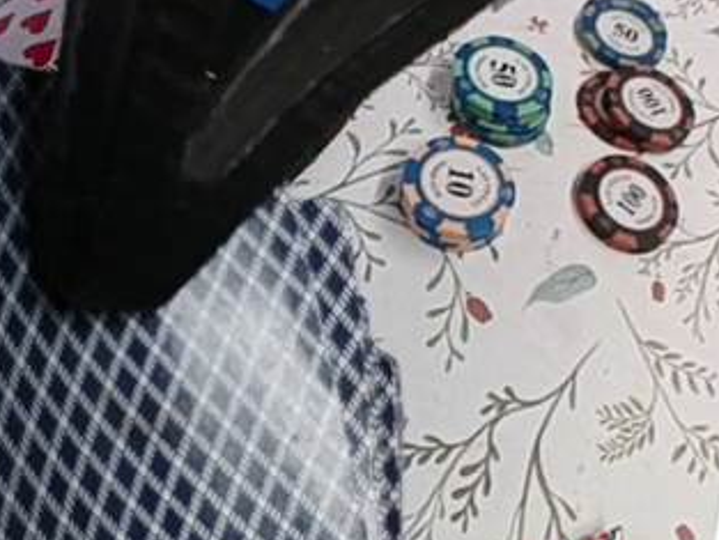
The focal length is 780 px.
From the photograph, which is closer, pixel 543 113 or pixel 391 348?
pixel 391 348

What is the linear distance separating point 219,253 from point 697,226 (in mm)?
250

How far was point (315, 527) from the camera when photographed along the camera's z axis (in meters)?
0.083

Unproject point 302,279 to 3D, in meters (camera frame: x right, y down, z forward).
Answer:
(-0.007, 0.001, 0.093)

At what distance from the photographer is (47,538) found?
6.2 centimetres

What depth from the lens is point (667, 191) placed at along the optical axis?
0.286 metres

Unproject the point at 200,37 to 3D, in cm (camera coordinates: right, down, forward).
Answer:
(-1.3, -2.0, 6.5)

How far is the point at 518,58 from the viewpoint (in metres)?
0.296

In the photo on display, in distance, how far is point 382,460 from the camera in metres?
0.090

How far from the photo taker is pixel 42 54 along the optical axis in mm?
298

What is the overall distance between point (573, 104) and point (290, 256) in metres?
0.246

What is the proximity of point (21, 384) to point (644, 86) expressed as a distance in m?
0.296

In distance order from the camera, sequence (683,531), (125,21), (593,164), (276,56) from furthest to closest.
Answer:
(593,164) → (683,531) → (276,56) → (125,21)

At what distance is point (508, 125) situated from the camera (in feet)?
0.945

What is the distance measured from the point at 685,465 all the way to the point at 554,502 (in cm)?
5.0

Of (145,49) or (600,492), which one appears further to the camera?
(600,492)

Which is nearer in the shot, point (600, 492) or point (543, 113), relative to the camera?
point (600, 492)

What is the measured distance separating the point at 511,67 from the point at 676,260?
95mm

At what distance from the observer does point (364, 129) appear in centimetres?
29.5

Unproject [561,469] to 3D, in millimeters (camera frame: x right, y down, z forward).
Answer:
(66, 62, 242)

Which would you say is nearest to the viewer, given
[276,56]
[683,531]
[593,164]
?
[276,56]

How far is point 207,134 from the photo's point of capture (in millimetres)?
80

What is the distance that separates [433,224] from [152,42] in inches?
8.07
